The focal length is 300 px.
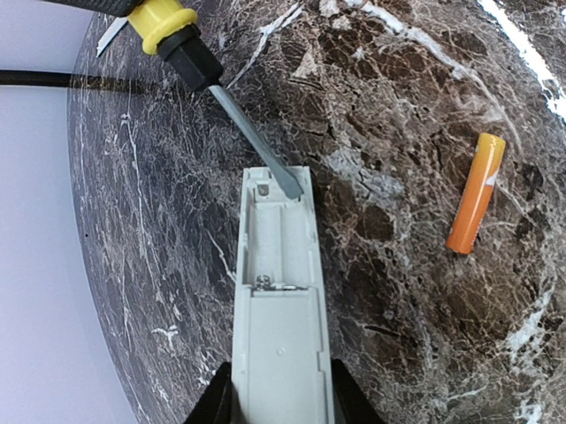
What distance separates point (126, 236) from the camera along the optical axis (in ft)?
1.059

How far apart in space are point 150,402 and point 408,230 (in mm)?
437

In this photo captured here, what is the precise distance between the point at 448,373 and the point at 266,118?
6.13 inches

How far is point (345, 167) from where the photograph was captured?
13.2 cm

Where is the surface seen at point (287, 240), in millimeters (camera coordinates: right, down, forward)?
(5, 10, 112)

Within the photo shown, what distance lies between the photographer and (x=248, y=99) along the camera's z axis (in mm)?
169

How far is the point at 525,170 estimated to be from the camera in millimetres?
81

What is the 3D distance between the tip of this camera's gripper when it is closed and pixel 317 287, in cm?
3.2

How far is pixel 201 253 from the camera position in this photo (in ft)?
0.707

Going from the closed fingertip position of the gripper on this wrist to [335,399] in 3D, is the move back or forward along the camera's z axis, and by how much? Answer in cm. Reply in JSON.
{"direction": "back", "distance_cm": 1.8}

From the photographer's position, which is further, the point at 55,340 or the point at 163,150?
the point at 55,340

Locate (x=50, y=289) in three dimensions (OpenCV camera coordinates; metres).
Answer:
(-0.451, 0.152, 0.480)

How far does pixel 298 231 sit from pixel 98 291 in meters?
0.490

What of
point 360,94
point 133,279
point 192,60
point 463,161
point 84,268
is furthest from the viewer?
point 84,268

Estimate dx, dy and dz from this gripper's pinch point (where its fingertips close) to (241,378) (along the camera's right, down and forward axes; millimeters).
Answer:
(-12, -7, -16)

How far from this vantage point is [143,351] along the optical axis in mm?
334

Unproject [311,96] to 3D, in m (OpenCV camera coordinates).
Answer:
(0.018, -0.057, 0.140)

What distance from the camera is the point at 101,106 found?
0.373m

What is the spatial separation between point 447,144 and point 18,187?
0.744 meters

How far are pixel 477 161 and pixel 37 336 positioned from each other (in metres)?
0.676

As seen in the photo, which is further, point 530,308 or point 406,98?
point 406,98

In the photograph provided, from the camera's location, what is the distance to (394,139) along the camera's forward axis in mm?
115

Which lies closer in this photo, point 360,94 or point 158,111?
point 360,94

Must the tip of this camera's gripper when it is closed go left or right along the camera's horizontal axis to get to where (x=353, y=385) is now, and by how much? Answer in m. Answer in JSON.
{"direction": "right", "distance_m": 0.019}

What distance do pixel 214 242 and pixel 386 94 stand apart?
143 millimetres

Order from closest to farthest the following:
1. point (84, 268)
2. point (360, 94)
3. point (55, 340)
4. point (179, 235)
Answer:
point (360, 94), point (179, 235), point (55, 340), point (84, 268)

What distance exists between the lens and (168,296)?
26.0 centimetres
